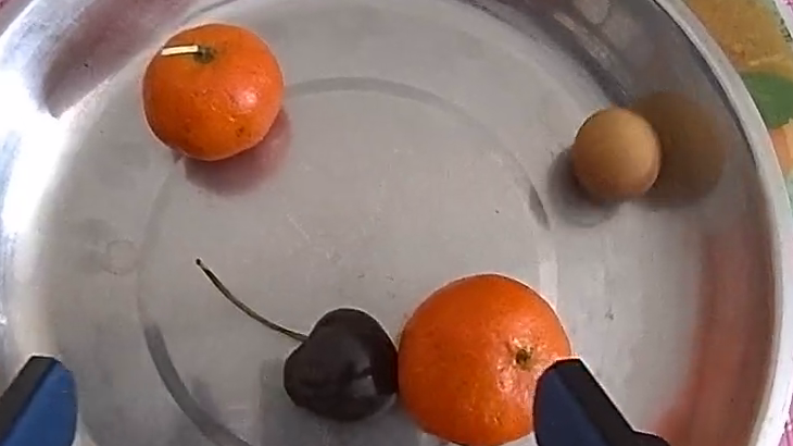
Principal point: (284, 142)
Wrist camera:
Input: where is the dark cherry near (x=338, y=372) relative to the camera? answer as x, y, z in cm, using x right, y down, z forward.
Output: (0.9, 4.5, 15.1)
